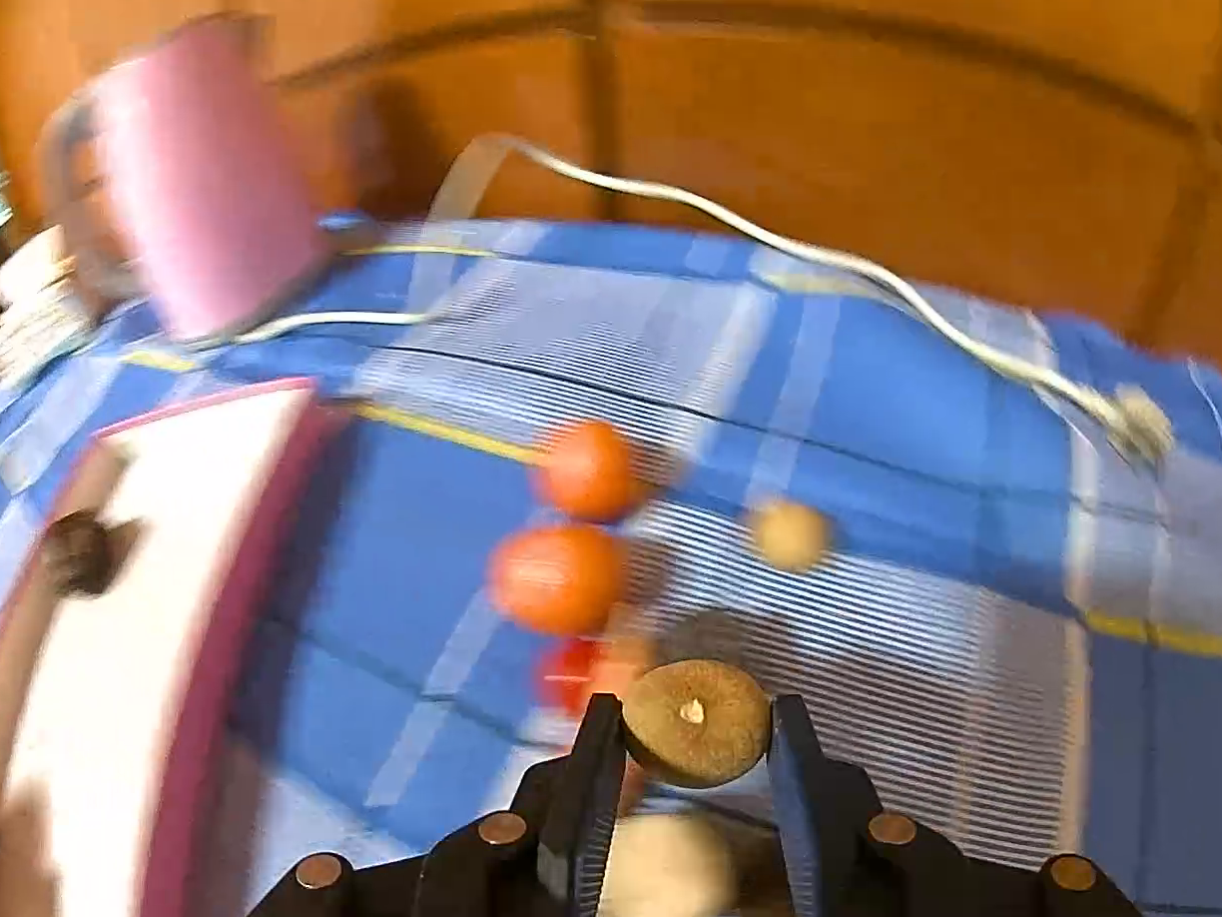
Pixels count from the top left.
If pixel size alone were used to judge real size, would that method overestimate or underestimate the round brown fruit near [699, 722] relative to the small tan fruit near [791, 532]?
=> Overestimate
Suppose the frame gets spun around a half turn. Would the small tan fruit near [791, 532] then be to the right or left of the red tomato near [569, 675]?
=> Left
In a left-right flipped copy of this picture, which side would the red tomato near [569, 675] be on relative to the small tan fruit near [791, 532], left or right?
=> Right
